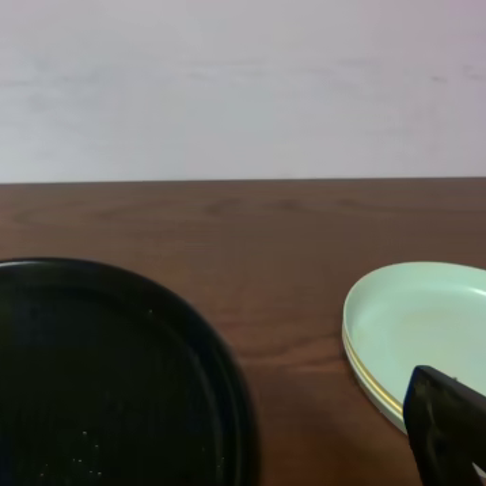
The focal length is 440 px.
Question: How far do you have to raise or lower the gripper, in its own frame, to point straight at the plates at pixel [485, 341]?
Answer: 5.4 inches down.

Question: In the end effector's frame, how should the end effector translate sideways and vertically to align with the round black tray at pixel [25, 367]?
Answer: 4.8 inches to the left, 6.1 inches down.

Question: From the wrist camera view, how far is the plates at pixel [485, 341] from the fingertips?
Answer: Approximately 13.3 inches.

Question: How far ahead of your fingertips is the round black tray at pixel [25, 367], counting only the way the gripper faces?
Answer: Approximately 7.6 inches.

